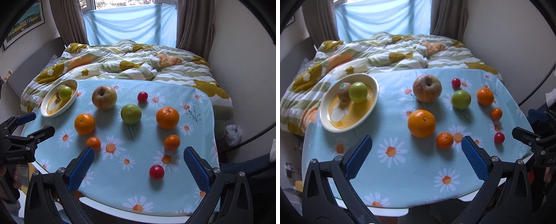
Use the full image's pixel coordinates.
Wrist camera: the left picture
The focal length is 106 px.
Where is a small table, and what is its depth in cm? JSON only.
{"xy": [110, 206], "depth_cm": 16.5}
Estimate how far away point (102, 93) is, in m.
0.27
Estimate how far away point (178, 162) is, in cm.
21.6
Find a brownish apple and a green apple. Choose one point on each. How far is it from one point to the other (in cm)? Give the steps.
Brownish apple: at (104, 97), depth ~ 26.5 cm
Green apple: at (65, 93), depth ~ 30.5 cm
Gap in the image plane ~ 17.5 cm
Depth gap = 30.5 - 26.5 = 4.0 cm
Distance = sqrt(gap in the image plane**2 + depth gap**2) = sqrt(17.5**2 + 4.0**2) = 18.0 cm
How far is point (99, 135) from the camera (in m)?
0.26
